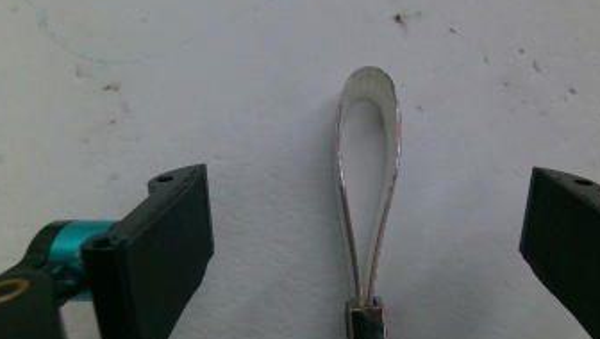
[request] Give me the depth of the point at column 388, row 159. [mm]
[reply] 129
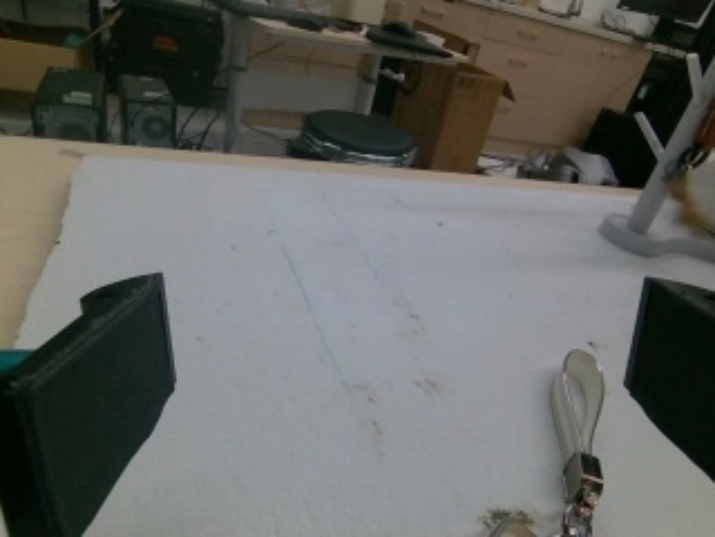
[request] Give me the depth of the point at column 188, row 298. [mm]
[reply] 256
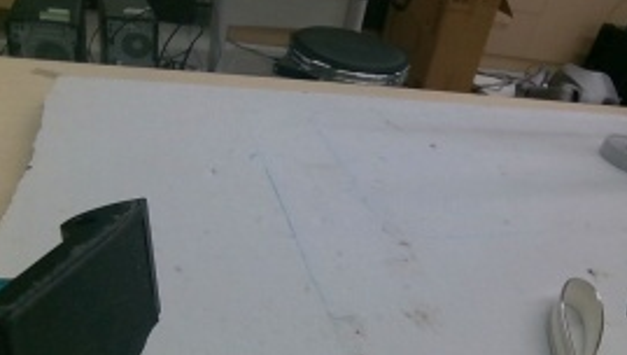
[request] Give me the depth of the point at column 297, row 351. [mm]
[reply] 204
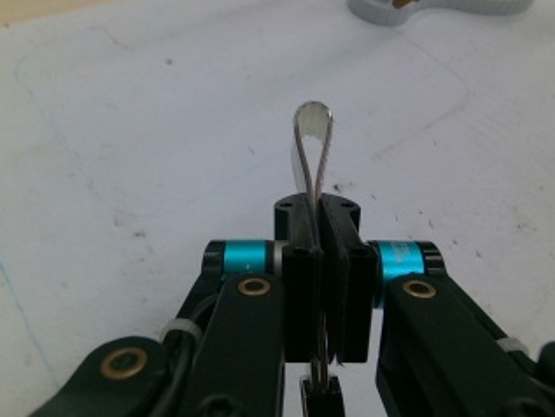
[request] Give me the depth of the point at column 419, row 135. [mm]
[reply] 265
